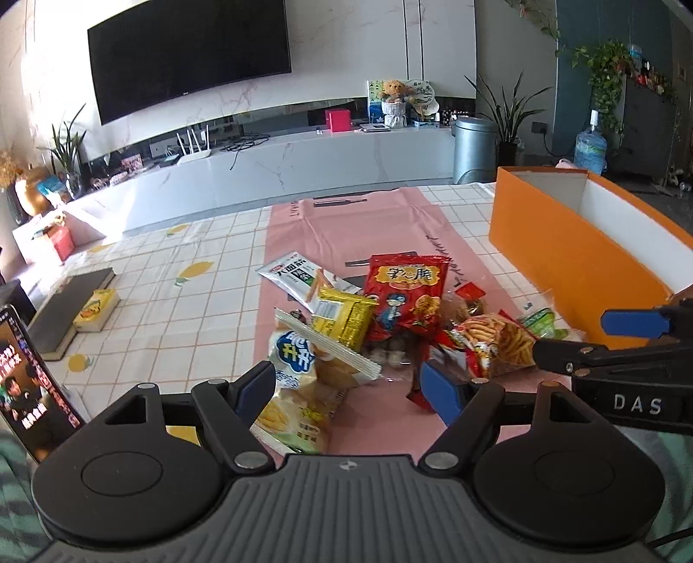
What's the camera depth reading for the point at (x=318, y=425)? ~0.22 metres
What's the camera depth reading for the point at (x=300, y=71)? ~1.53 metres
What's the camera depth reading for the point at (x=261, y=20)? ~1.22 metres
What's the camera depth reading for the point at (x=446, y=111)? ~1.76 metres
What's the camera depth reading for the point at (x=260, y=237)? ~0.51 metres
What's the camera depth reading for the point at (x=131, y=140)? ~1.54 metres
